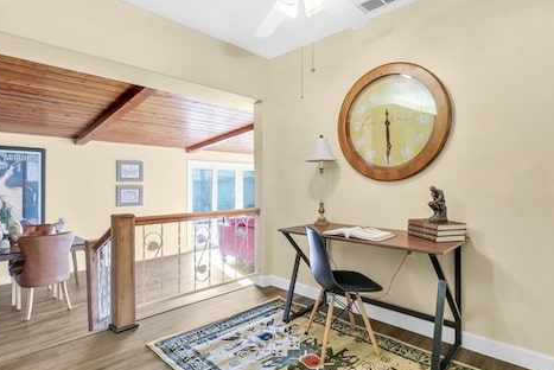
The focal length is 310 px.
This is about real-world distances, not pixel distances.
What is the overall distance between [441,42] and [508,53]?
455 mm

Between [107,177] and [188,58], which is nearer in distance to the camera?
[188,58]

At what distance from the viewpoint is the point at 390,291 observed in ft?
8.50

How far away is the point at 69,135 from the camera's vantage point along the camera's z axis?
5102 millimetres

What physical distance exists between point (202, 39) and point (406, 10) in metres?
1.84

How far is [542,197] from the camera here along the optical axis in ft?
6.23

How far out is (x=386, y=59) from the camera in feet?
8.48

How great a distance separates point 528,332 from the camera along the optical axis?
1962 mm

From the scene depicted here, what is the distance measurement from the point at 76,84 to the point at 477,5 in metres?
3.75

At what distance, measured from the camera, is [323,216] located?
2.94 m

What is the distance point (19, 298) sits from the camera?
3.60m

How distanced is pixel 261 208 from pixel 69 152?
3.68m

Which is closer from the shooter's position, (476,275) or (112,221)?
(476,275)

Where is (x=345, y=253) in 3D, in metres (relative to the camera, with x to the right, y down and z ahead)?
(0.65, 0.64, 2.91)

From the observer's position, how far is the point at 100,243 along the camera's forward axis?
8.87 ft

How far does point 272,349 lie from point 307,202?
144 cm

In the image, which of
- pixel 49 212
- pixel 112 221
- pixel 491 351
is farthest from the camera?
pixel 49 212

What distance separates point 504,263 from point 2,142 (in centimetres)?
613

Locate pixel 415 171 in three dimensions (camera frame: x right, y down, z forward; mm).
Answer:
(1094, -111, 2401)

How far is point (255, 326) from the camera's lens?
8.46 feet

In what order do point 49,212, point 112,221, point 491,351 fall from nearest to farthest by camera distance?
point 491,351 < point 112,221 < point 49,212

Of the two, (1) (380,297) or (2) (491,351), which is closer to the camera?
(2) (491,351)

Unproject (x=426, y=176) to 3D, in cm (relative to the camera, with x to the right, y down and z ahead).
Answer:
(116, -7, 237)
